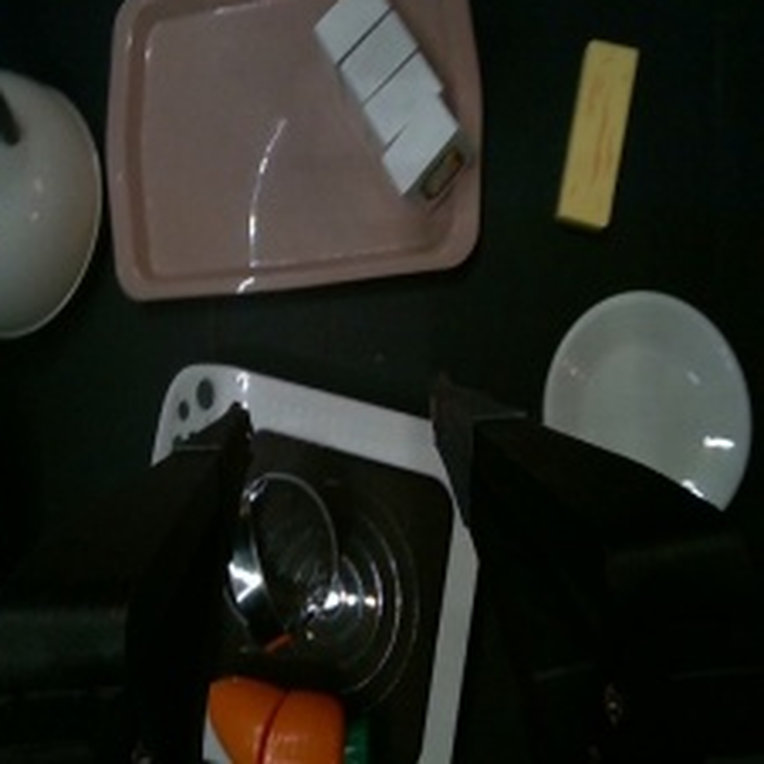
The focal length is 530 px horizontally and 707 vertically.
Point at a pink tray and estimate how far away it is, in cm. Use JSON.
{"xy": [238, 157], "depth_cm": 27.3}
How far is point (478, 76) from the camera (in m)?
0.246
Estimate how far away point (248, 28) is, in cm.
27.2
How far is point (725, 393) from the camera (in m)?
0.228
